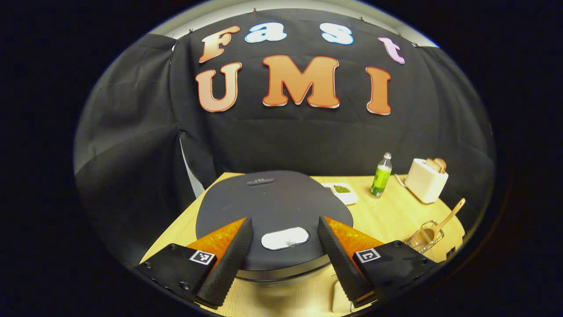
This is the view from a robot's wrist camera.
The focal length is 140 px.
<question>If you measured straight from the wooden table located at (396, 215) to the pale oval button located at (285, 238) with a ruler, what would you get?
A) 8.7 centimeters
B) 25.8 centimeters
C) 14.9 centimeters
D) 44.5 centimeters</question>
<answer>D)</answer>
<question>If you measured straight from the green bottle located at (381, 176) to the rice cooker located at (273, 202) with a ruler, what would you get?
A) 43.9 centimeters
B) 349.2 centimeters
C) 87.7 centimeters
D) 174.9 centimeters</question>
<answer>A)</answer>
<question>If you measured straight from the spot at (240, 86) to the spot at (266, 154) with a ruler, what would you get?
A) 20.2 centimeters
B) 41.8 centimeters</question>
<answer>B)</answer>
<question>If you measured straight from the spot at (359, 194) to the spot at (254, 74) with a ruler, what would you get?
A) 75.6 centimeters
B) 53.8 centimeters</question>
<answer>A)</answer>
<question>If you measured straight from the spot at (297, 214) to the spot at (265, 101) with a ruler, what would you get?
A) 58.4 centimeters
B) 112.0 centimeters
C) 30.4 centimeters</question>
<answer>A)</answer>
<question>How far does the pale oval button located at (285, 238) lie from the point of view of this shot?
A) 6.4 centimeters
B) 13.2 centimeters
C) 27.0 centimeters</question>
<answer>B)</answer>
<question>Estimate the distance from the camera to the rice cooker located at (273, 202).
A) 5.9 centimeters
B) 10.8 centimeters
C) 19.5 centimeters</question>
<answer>C)</answer>
